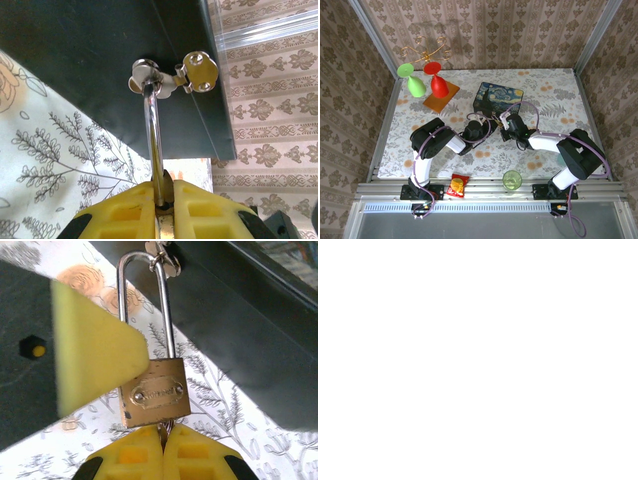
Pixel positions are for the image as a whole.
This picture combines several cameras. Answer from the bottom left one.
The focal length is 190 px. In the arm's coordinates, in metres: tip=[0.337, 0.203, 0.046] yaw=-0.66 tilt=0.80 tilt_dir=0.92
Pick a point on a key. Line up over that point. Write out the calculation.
Key: at (164, 430)
Where the gripper would land: (163, 434)
Error right in the image: about 0.001 m
Error up in the image: about 0.002 m
Image right, in the arm's axes = (cos(yaw), sin(yaw)) = (cos(-0.66), sin(-0.66)) = (0.790, -0.613)
Image up, in the arm's axes = (-sin(yaw), cos(yaw)) = (0.613, 0.790)
Move = error right * image right + error up * image up = 0.001 * (0.790, -0.613) + 0.002 * (0.613, 0.790) = (0.002, 0.001) m
Target = tip + move = (0.337, 0.203) + (0.002, 0.001) = (0.339, 0.204) m
Length of the move = sqrt(0.002^2 + 0.001^2) = 0.002 m
Lined up before moving (within 0.02 m)? 0.002 < 0.02, so yes
